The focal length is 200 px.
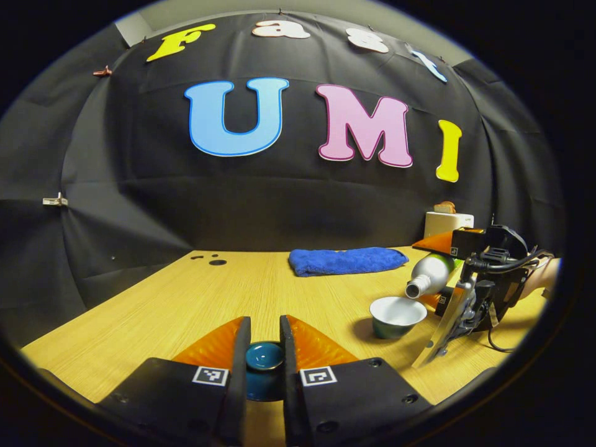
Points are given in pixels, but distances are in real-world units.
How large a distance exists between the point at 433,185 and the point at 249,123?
0.743 meters

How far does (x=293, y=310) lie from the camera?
306mm

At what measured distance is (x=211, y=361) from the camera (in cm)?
6.0

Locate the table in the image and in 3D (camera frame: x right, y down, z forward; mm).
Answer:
(241, 292), at (-110, 158, 368)

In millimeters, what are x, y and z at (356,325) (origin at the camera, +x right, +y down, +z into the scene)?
(95, 172, 259)

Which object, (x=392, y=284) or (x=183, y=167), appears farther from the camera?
(x=183, y=167)

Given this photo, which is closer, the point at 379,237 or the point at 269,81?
the point at 269,81

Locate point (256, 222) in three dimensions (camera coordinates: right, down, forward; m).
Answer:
(-0.136, -0.004, 0.637)

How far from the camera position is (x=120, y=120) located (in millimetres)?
405

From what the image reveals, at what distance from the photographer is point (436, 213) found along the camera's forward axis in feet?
2.173

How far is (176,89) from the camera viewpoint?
0.438 meters

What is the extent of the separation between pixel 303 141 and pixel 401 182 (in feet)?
1.292

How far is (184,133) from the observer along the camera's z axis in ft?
1.625

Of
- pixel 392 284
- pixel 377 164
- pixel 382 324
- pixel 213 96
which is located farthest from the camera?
pixel 377 164

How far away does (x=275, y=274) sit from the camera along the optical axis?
481 mm

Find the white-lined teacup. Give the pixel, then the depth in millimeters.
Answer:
(397, 315), 227 millimeters

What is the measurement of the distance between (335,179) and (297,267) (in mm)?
342

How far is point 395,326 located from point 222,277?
389 mm

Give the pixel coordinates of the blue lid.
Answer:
(264, 359)

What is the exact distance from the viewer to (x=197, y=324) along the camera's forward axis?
232 mm
